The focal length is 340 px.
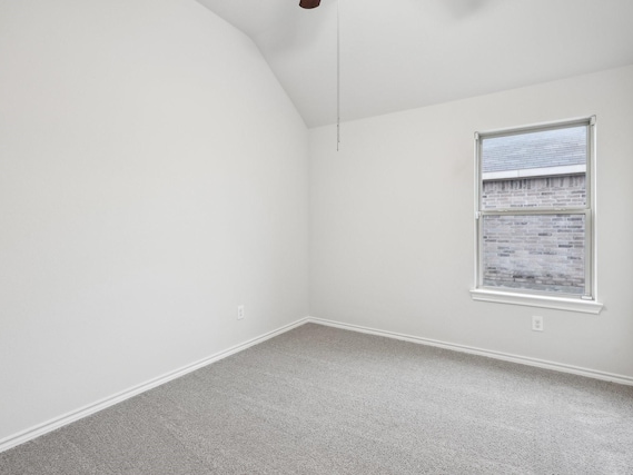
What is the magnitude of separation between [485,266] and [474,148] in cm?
110

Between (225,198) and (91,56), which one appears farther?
(225,198)

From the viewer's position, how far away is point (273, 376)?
2.71 meters

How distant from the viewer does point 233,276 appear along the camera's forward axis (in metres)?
3.20

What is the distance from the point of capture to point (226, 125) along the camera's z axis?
3.10 m

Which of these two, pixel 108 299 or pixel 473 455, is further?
pixel 108 299

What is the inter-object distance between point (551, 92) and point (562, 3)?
0.64 metres

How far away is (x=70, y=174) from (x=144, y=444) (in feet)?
5.32

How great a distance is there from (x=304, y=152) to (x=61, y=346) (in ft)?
9.70

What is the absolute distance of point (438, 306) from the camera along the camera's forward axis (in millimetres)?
3285

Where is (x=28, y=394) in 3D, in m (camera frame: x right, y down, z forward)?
(-1.61, 0.88, 1.96)

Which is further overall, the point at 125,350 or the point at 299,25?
the point at 299,25

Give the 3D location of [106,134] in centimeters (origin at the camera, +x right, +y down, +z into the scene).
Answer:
(-137, -67, 227)

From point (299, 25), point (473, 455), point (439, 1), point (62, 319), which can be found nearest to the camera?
point (473, 455)

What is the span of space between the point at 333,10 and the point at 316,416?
306 cm

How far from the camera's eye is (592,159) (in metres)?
2.65

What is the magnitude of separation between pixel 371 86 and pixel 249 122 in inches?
48.8

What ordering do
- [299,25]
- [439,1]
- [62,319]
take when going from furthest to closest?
[299,25]
[439,1]
[62,319]

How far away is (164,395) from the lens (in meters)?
2.42

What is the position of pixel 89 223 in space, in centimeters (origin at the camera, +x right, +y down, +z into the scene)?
(-143, -9, 219)

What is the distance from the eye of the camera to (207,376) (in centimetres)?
271

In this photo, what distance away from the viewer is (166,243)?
2640mm

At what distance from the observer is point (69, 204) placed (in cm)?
210
